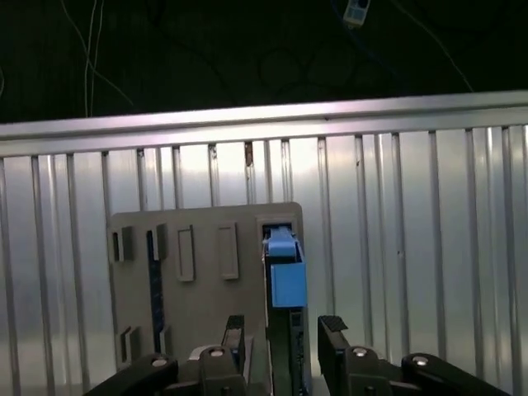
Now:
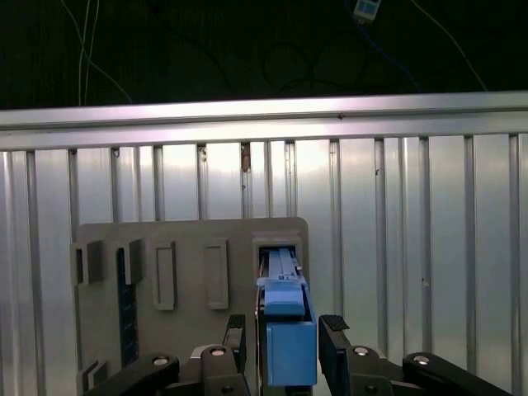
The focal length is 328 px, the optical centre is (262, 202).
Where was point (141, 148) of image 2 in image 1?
[162, 149]
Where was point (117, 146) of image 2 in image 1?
[142, 148]
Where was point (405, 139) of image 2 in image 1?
[380, 136]
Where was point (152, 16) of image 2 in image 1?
[153, 26]
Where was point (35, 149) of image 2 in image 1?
[74, 152]
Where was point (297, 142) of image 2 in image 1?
[291, 140]
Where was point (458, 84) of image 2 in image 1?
[443, 83]
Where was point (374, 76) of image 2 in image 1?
[365, 78]
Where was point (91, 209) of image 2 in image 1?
[122, 201]
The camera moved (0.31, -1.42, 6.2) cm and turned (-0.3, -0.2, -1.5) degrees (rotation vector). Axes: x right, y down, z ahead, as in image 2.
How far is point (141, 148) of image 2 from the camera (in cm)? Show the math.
Match in image 1: (162, 149)
Lens distortion: small
Without the rotation = (162, 149) rotated by (0.3, 0.2, 1.5) degrees = (165, 145)
Parallax in x = 165 − 141 = 24 px
Pixels from centre = 165 − 262 = -97 px
Depth = (focal length × move right − pixels from centre × move ahead) ÷ parallax = (328 × 0.31 − (-97) × 6.2) ÷ 24 = (101.68 − (-601.4)) ÷ 24 = 703.08 ÷ 24 = 29.3 cm
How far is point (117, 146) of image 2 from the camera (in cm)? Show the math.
Match in image 1: (142, 148)
Lens distortion: small
Without the rotation = (142, 148) rotated by (0.3, 0.2, 1.5) degrees = (145, 143)
Parallax in x = 145 − 117 = 28 px
Pixels from centre = 145 − 262 = -117 px
Depth = (focal length × move right − pixels from centre × move ahead) ÷ parallax = (328 × 0.31 − (-117) × 6.2) ÷ 28 = (101.68 − (-725.4)) ÷ 28 = 827.08 ÷ 28 = 29.5 cm
